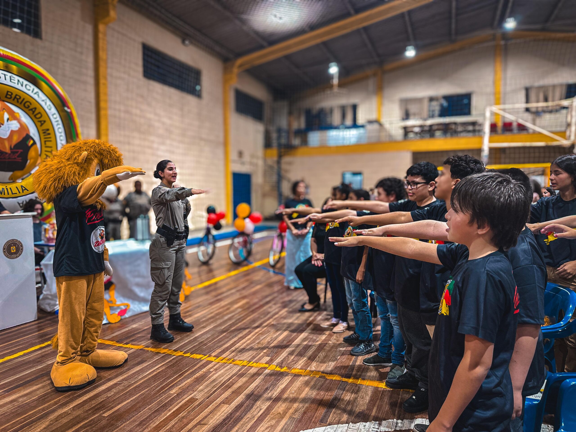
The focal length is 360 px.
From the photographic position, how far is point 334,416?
223cm

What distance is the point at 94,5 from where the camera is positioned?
8.18 m

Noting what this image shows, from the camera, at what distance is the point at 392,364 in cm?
284

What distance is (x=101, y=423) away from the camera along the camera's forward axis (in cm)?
215

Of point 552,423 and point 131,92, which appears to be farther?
point 131,92

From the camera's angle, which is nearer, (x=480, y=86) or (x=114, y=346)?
(x=114, y=346)

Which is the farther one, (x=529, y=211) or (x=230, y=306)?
(x=230, y=306)

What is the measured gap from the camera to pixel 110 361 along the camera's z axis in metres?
2.83

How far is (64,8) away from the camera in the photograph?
24.8 ft

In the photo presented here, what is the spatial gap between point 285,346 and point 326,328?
2.02 ft

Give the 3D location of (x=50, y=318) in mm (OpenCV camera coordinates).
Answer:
(-2611, 1130, 3928)

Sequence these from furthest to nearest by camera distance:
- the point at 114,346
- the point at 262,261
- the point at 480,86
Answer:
the point at 480,86, the point at 262,261, the point at 114,346

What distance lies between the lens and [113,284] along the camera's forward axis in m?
4.03

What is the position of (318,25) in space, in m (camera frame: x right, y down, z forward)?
(0.96, -6.02, 11.32)

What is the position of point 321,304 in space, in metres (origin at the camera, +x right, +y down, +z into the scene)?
(0.42, 1.13, 4.56)

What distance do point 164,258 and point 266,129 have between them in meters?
13.9

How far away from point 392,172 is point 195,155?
294 inches

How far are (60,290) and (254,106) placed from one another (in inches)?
549

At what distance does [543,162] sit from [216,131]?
11.9 meters

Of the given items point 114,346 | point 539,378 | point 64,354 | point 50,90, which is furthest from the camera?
point 50,90

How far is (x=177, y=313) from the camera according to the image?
144 inches

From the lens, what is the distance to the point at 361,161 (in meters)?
14.4

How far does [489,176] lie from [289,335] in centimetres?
279
